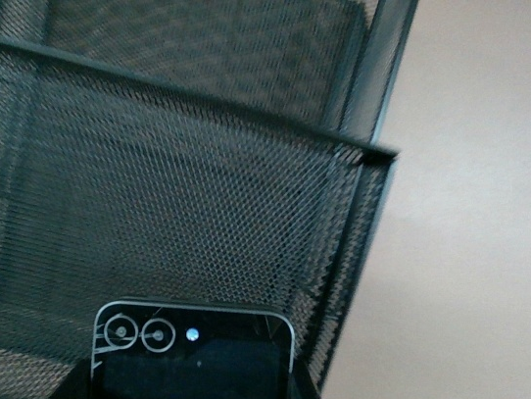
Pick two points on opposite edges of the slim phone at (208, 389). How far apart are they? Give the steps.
True span ≈ 7.1 cm
Endpoints: (91, 384), (287, 393)
Apparent span = sqrt((287 - 91)^2 + (393 - 384)^2) = 196 px
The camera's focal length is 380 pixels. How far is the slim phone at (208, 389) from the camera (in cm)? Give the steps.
Distance = focal length * true span / apparent span = 380 * 7.1 / 196 = 13.8 cm
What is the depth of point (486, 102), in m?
0.322
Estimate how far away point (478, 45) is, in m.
0.314
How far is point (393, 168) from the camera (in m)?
0.175
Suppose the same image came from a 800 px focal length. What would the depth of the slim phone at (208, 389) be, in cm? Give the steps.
Distance = focal length * true span / apparent span = 800 * 7.1 / 196 = 29.0 cm
